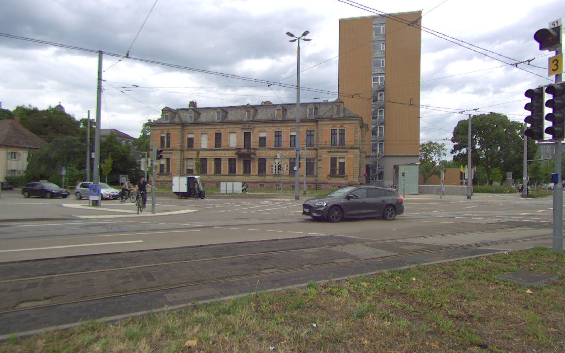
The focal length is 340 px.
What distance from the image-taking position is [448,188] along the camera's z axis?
52495 millimetres

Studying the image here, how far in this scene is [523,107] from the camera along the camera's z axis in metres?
7.33

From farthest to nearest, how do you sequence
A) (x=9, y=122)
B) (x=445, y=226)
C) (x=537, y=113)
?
(x=9, y=122) → (x=445, y=226) → (x=537, y=113)

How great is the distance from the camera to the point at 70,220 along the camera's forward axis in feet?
41.3

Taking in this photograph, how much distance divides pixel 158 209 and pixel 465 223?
47.0 ft

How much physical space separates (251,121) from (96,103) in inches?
1407

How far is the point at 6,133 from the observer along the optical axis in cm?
6341

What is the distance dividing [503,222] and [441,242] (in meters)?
6.52

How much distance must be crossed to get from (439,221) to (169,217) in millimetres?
10807

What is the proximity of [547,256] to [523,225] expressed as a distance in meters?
6.77

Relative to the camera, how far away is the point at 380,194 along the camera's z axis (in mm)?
14715

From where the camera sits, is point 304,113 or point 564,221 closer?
point 564,221

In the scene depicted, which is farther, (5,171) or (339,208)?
(5,171)

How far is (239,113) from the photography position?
188ft

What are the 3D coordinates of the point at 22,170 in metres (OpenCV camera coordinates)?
(-43.98, -0.99, 58.02)

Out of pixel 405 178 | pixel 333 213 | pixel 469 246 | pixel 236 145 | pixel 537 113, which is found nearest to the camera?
pixel 537 113

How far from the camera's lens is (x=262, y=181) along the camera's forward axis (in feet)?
179

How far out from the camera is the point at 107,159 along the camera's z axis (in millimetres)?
50180

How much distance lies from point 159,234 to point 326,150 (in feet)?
143

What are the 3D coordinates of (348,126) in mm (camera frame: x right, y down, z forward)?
(9821, -7192, 50487)

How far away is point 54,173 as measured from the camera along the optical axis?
5754cm

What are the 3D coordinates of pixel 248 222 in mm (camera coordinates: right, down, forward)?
(-1212, 1586, 12150)

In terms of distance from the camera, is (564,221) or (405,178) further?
(405,178)
